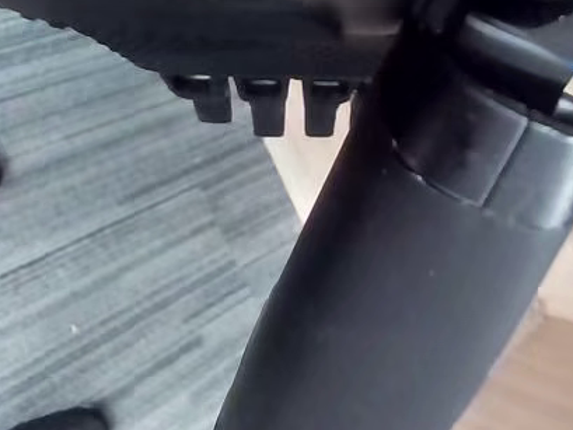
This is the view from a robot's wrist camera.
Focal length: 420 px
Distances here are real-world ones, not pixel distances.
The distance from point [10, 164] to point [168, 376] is 33.1 cm.
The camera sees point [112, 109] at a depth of 57.2 cm.
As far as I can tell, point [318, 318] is 6.2 cm from the camera.
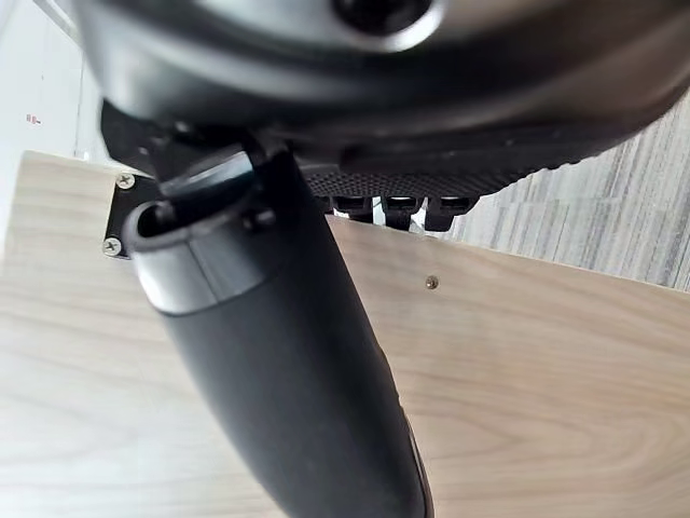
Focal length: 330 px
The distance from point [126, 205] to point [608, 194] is 93.9 cm.
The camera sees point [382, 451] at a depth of 7.1 cm.
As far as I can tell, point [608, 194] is 75.6 cm from the camera.
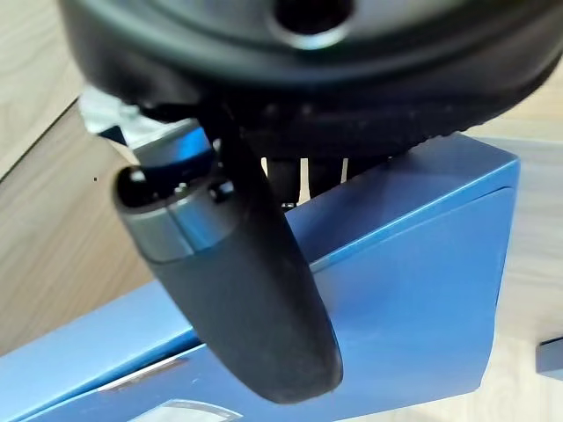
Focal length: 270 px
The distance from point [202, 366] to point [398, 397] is 14.3 cm.
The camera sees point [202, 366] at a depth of 10.2 cm.
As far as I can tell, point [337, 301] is 10.1 cm from the camera.
